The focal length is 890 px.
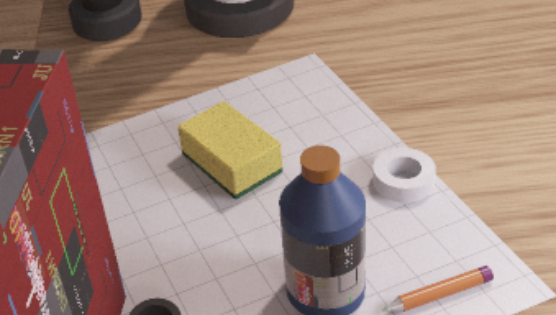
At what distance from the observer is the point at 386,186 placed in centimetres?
87.7

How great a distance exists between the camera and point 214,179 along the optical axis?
0.912m

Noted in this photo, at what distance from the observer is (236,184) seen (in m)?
0.882

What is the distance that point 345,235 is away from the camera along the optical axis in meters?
0.719

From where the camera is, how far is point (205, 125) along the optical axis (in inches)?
36.22

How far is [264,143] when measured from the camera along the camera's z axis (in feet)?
2.934

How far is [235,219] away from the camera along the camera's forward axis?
0.876 metres

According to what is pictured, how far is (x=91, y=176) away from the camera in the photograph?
694 millimetres

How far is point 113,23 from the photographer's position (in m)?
1.104
